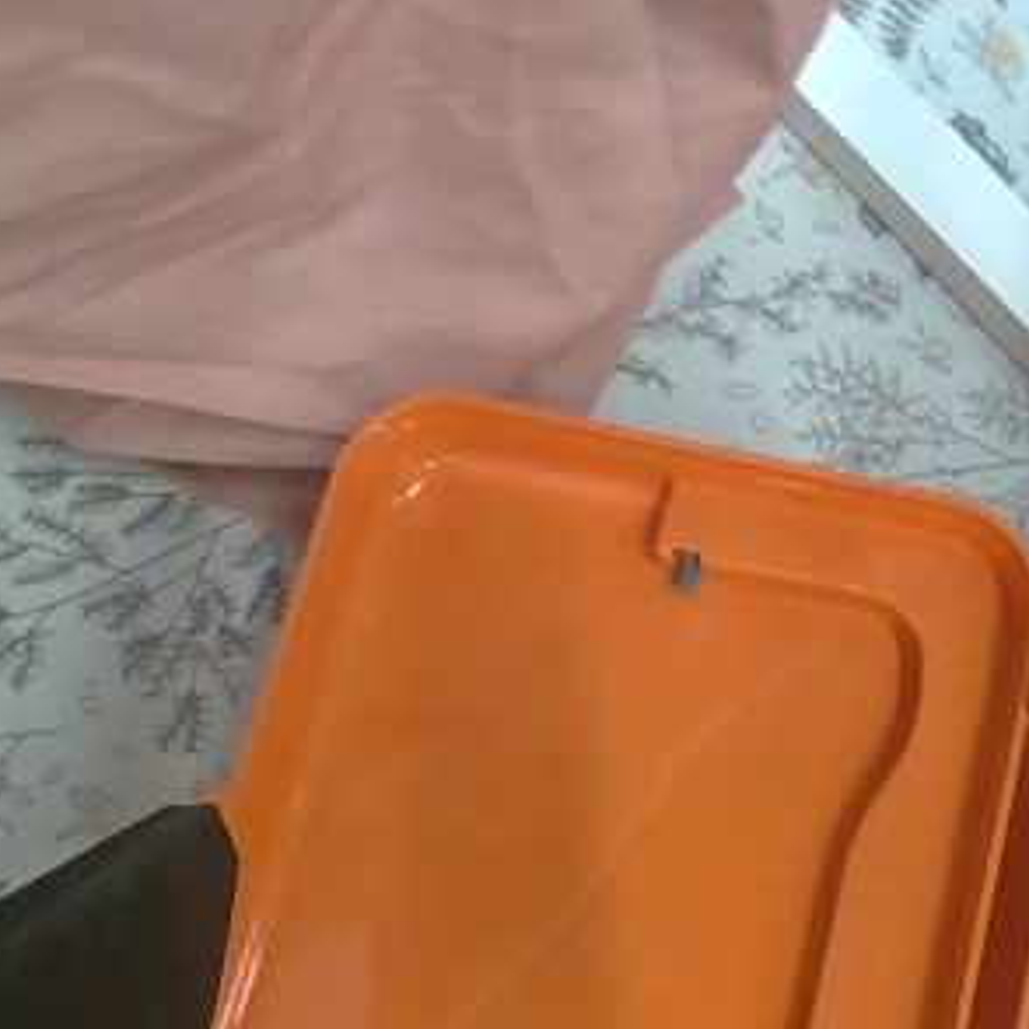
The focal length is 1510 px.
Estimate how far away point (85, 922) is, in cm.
11.2
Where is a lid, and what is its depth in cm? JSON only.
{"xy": [624, 925], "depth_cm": 32.4}
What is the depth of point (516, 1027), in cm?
31.9
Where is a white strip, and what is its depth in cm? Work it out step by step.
Location: (960, 239)
Endpoints: (911, 253), (994, 168)
Span in the image = sqrt((994 - 911)^2 + (253 - 168)^2) = 119 px
Physical span ≈ 3.5 cm
Distance = focal length * physical span / span in the image = 1510 * 3.5 / 119 = 44.4 cm
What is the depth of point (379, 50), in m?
0.296
